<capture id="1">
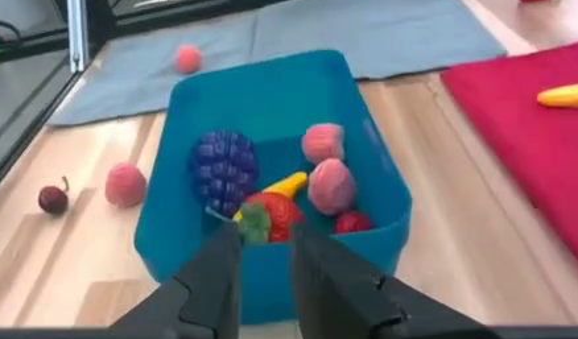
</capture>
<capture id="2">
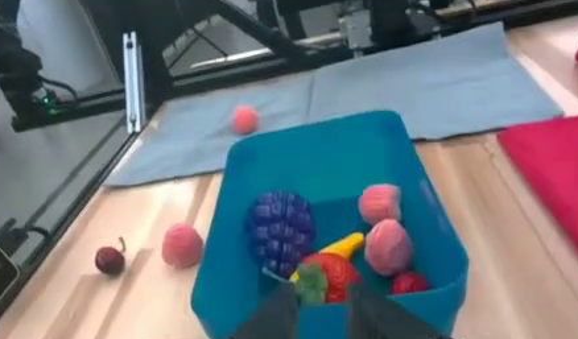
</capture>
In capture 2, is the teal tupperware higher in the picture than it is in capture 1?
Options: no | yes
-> no
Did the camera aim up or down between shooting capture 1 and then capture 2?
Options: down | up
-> up
